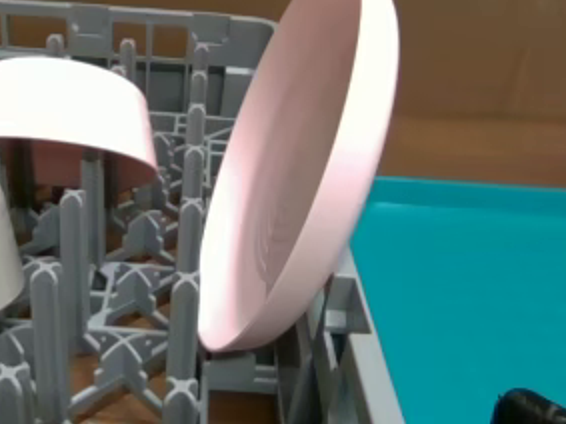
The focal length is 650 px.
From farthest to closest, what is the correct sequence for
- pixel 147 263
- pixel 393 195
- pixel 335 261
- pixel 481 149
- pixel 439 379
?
pixel 481 149, pixel 393 195, pixel 147 263, pixel 439 379, pixel 335 261

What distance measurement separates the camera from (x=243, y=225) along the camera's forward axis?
35.6 centimetres

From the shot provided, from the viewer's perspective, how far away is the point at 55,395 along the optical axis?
0.834ft

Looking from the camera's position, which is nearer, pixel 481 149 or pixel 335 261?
pixel 335 261

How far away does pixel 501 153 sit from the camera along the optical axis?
597 mm

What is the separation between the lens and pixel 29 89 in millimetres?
303

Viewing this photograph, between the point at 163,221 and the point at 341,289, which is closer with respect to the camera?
the point at 341,289

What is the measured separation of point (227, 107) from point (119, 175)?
0.159 m

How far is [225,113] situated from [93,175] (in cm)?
22.2

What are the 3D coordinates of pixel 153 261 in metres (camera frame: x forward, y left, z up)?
(0.387, 0.079, -0.030)

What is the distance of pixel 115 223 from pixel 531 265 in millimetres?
267

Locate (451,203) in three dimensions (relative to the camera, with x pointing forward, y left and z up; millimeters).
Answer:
(493, -118, 7)

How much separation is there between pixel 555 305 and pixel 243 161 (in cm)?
20.5

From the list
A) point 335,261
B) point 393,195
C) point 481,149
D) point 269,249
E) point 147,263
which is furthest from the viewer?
point 481,149

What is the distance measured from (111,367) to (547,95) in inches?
20.88

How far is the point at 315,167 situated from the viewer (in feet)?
1.016

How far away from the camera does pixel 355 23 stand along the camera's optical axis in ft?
0.804

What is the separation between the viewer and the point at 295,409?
0.905 feet

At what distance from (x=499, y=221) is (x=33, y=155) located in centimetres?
32.3

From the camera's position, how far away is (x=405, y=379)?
1.121ft

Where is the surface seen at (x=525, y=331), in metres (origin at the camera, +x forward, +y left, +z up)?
(0.390, -0.133, -0.066)

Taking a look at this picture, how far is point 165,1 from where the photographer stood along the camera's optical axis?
1.822ft

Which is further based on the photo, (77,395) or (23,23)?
(23,23)
